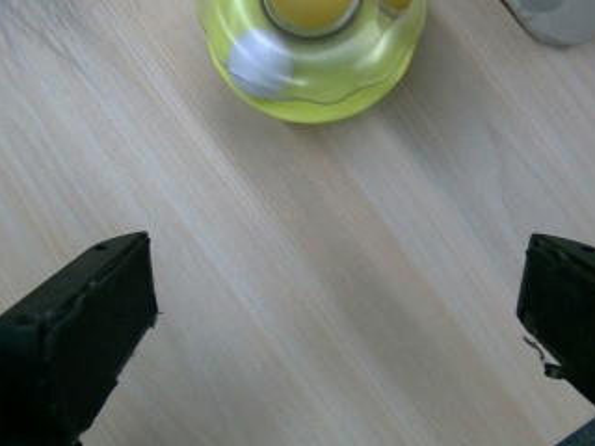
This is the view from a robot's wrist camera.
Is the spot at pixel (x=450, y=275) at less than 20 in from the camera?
yep
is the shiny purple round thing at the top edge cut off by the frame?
it's cut off, but it's lime green, not purple
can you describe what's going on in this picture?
a gripper with two dark fingers is over a pale wood-grain surface. there's a shiny lime green round object with a yellowish centre at the top, and part of something grey in the top right corner. the space between the fingers is empty.
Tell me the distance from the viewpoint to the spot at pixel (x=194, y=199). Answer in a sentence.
The spot at pixel (x=194, y=199) lies at roughly 8.0 in from the camera.
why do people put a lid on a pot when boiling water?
it traps the heat so the water boils faster.
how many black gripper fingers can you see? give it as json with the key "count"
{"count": 2}
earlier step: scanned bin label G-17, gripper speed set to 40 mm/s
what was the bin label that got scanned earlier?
the bin label was G-17.
